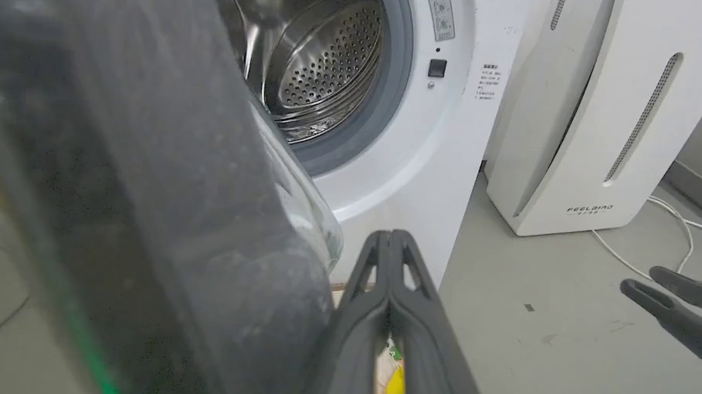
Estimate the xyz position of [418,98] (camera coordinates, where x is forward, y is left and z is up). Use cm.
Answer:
(48.8, -8.6, 12.7)

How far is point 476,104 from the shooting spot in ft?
1.57

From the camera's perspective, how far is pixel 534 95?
2.838ft

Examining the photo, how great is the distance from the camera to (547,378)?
24.84 inches

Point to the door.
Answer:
(139, 220)

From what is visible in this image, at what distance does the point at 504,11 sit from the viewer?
41.5 cm

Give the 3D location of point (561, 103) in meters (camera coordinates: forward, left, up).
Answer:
(0.776, -0.451, 0.204)

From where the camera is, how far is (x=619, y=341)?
695 millimetres

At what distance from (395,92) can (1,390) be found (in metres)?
0.72

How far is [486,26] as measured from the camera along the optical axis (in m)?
0.43

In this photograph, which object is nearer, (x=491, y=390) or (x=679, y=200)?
(x=491, y=390)

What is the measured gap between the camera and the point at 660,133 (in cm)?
76.0

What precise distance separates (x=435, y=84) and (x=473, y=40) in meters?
0.07

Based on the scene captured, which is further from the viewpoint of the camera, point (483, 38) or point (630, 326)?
point (630, 326)

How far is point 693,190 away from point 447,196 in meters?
1.14

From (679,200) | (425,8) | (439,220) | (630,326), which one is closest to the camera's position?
(425,8)

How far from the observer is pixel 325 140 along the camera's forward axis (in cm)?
53.6

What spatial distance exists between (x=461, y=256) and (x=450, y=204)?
1.112 feet
